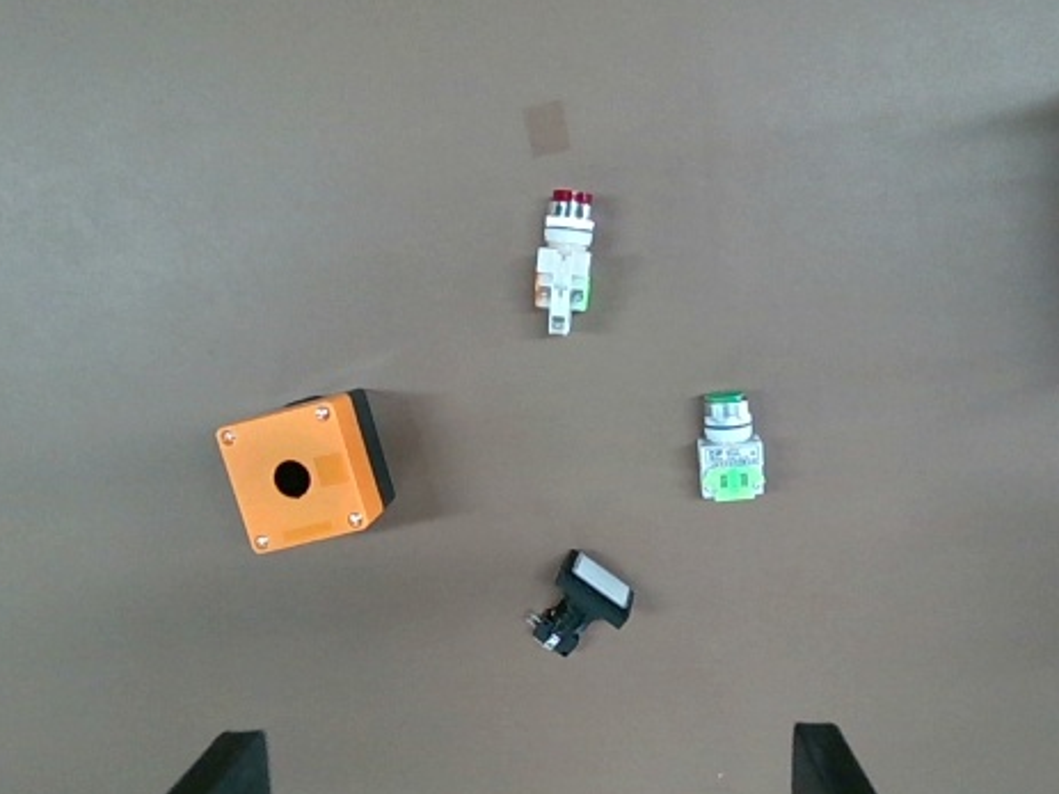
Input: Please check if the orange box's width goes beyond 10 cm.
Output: no
